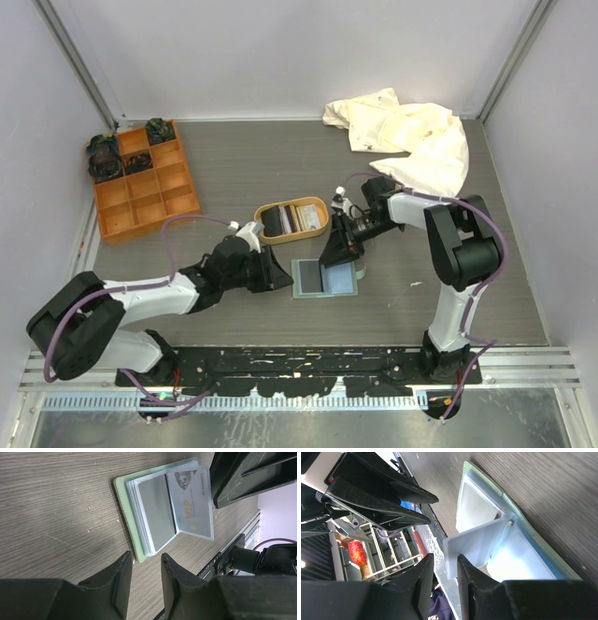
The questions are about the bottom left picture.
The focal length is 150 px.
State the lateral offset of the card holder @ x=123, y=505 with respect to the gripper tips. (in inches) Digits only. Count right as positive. -1.0
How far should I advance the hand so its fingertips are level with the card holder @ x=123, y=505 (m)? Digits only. 0.048
